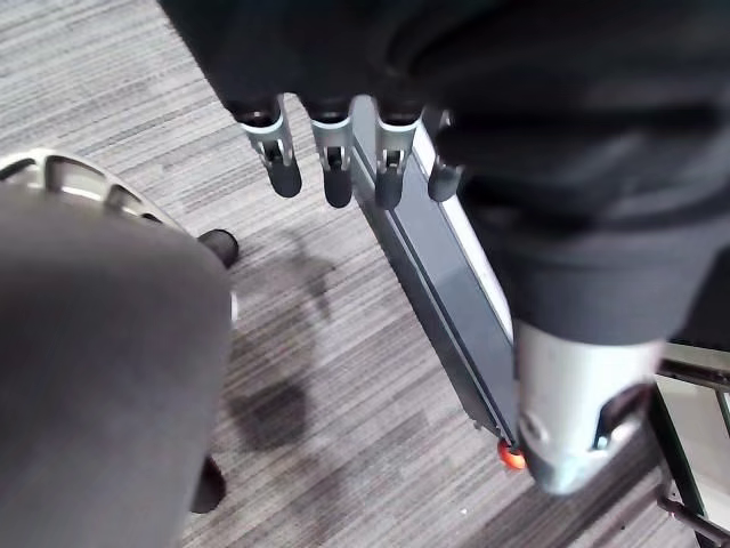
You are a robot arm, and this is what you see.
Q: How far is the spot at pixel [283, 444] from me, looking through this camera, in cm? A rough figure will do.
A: 58
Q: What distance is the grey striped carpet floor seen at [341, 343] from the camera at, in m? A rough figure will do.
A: 0.61
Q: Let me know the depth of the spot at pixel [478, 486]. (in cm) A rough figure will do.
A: 66
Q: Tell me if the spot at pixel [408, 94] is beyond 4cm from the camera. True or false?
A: True.
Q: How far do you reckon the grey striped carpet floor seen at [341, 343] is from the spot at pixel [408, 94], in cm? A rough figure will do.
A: 56
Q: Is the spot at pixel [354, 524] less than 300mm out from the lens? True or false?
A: False.
